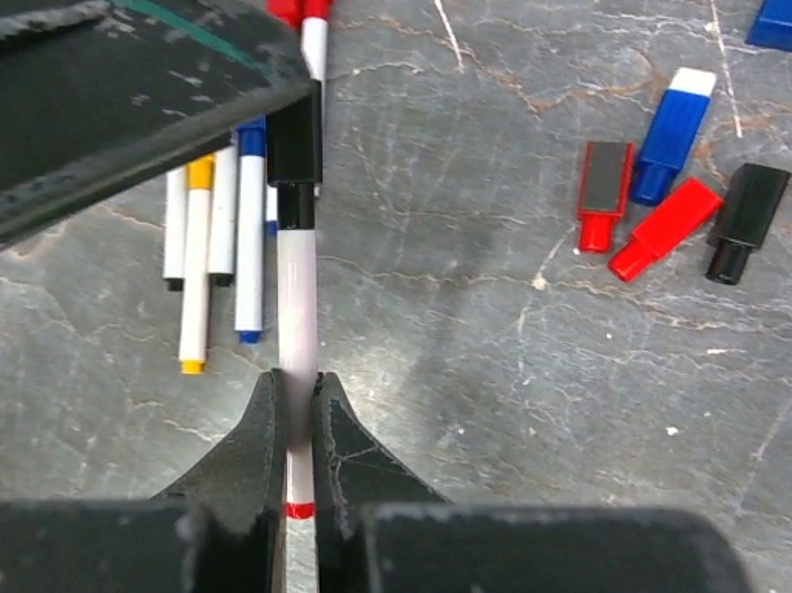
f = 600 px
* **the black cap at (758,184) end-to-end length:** 1.3 inches.
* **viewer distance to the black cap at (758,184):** 6.6 inches.
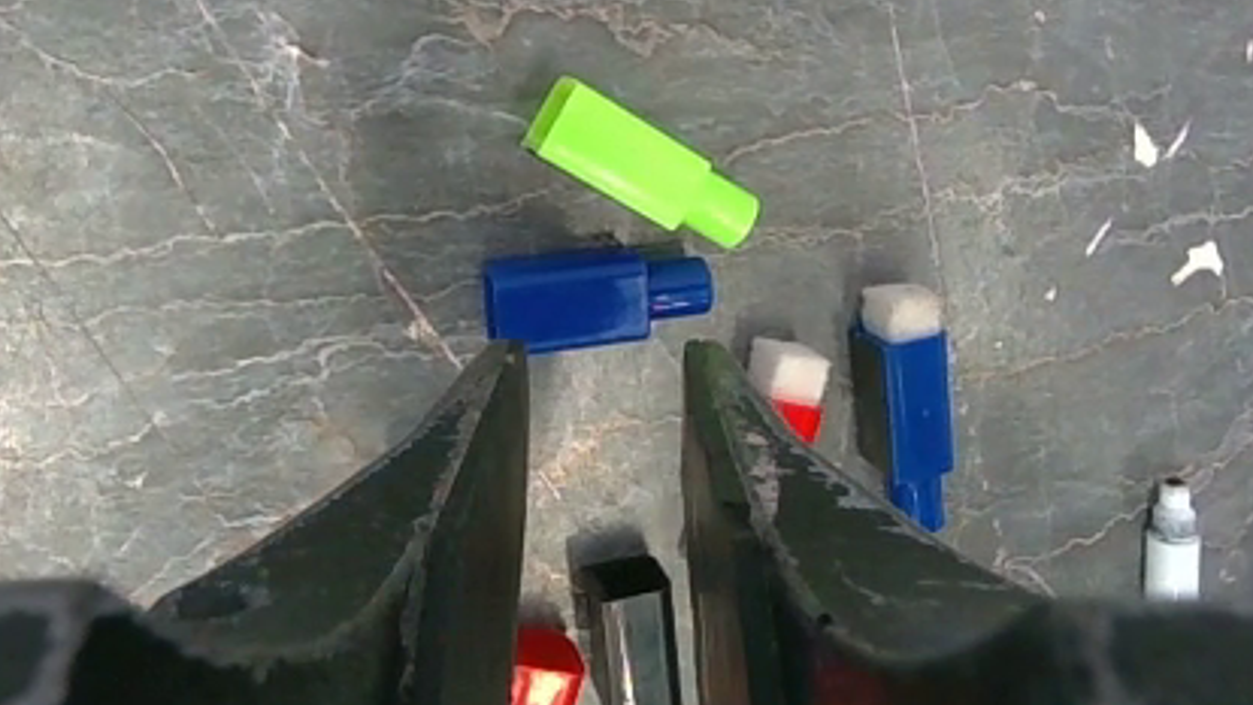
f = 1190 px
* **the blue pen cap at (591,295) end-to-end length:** 1.3 inches.
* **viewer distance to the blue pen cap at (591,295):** 6.7 inches.
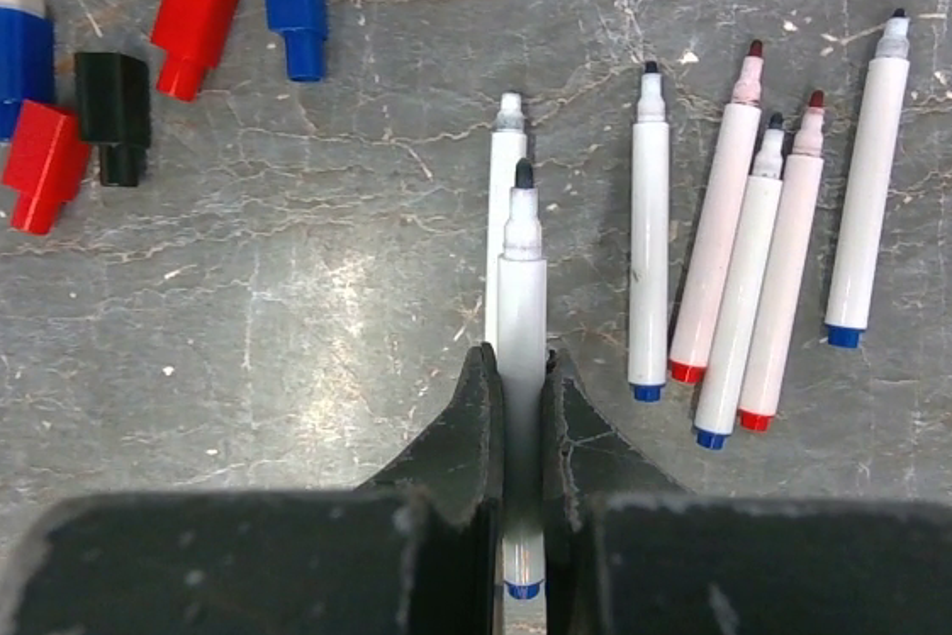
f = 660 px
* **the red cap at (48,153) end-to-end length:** 1.3 inches.
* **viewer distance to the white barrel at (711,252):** 6.6 inches.
